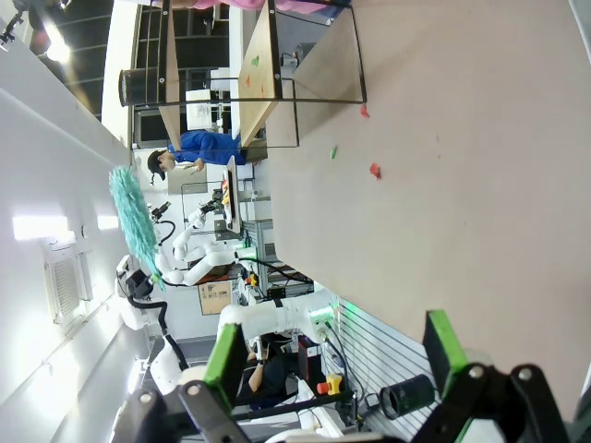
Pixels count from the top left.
What is the depth value of the spot at pixel (27,394)? Roughly is fine. Tell me briefly.
=> Approximately 1.7 metres.
Check whether the spot at pixel (76,220) lies at a greater depth than the spot at pixel (113,358). Yes or no?
=> no
Need depth of the spot at pixel (187,318) from the camera. Roughly is fine. Tell me briefly.
=> I'd estimate 5.0 metres.
depth from camera for the spot at pixel (80,247)
Roughly is fine. Tell me briefly.
=> The depth is 3.3 metres.
